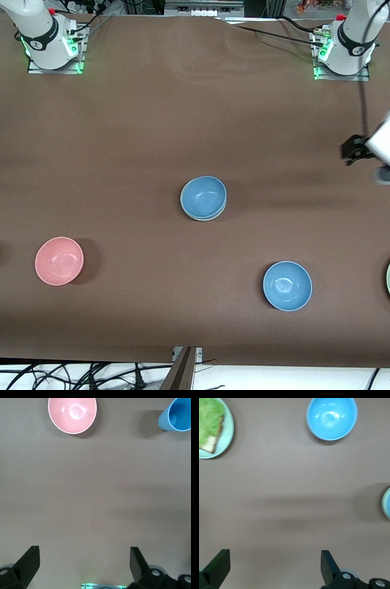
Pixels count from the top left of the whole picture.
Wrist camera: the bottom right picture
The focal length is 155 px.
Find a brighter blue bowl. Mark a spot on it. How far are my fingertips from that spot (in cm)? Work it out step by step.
Where the fingertips would meet: pixel (276, 553), depth ≈ 16.4 cm
Brighter blue bowl: pixel (331, 417), depth ≈ 46.1 cm
Ahead = object depth - fingertip depth = 46.1 - 16.4 = 29.7 cm
Right of the fingertips ≈ 14.8 cm
Down from the fingertips ≈ -29.6 cm
Distance = √(ahead² + right² + down²) = √(29.7² + 14.8² + (-29.6)²) = 44.5 cm
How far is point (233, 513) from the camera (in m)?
0.541
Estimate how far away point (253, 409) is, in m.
0.474
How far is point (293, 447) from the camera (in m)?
0.487
